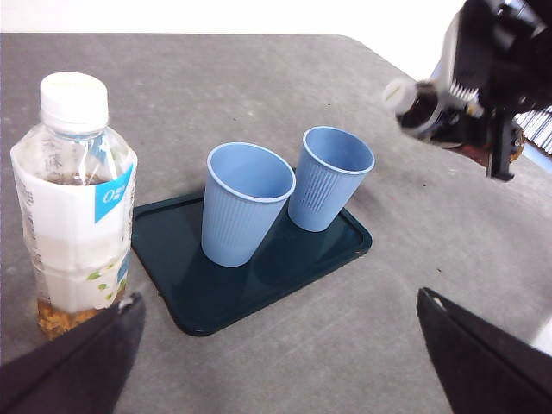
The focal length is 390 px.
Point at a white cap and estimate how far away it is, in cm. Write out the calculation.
Pixel: (73, 98)
Edge pixels: (74, 72), (74, 133)
Size in the image = 133 - 72 = 61 px
Physical size: about 3.1 cm
Distance = focal length * physical size / size in the image = 390 * 3.1 / 61 = 19.8 cm
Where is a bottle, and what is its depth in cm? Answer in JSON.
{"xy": [73, 164], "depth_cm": 20.2}
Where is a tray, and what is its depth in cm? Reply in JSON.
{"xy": [208, 297], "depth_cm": 37.0}
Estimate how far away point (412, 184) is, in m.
0.640
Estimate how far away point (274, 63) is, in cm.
82.5
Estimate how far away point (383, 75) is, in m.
0.970
